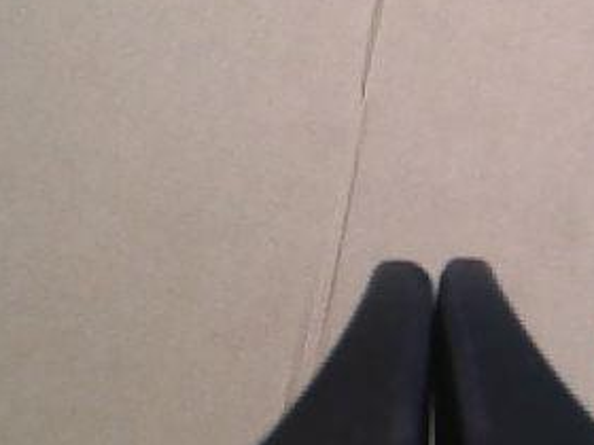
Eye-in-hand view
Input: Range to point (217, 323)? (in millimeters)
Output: 336 mm
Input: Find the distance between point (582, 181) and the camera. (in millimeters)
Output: 350 mm
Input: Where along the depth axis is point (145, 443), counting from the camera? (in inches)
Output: 13.0 in
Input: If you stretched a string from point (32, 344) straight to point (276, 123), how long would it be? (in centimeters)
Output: 9.7 cm
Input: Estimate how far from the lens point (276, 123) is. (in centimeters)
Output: 34.3 cm
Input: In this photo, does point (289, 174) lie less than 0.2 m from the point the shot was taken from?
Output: No
